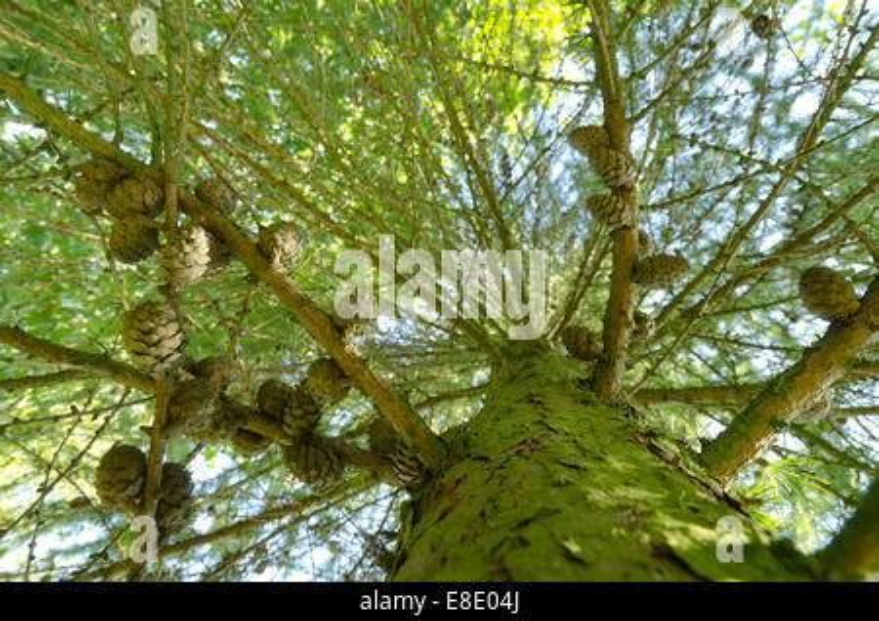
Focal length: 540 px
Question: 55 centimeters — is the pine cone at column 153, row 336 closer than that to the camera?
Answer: Yep

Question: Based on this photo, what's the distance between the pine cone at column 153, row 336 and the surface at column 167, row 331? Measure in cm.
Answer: Going straight from the pine cone at column 153, row 336 to the surface at column 167, row 331 covers 0.6 centimeters.

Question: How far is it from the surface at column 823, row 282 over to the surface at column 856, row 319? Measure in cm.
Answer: Measured point to point, the surface at column 823, row 282 and the surface at column 856, row 319 are 2.5 centimeters apart.

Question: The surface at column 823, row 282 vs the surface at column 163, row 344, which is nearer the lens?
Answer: Comparing the surface at column 823, row 282 with the surface at column 163, row 344, the nearer to the camera is the surface at column 163, row 344.

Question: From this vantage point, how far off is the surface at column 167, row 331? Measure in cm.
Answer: By my estimate, the surface at column 167, row 331 is 23.0 centimeters from the camera.

